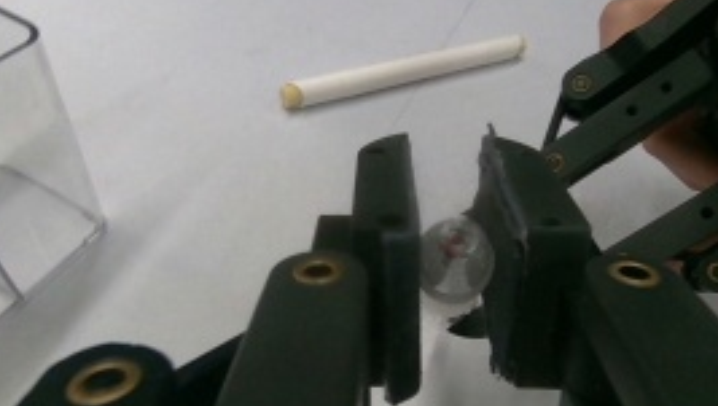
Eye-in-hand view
what's the real distance the spot at (254, 237) to the spot at (517, 345) 6.4 in
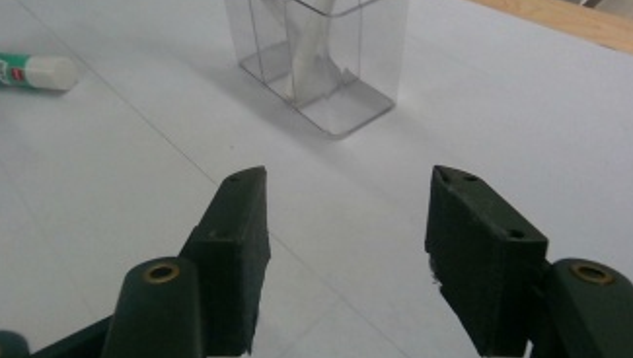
what's the real distance the spot at (84, 148) to the spot at (80, 22) 7.7 in
